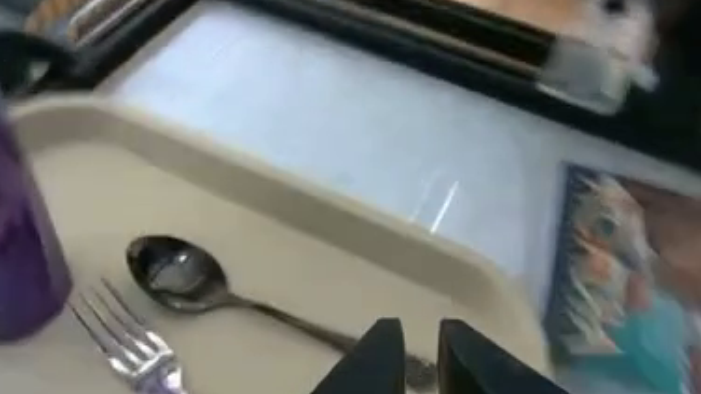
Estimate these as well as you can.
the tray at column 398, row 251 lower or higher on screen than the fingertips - higher
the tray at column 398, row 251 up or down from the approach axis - down
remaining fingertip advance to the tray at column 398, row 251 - 8.6 in
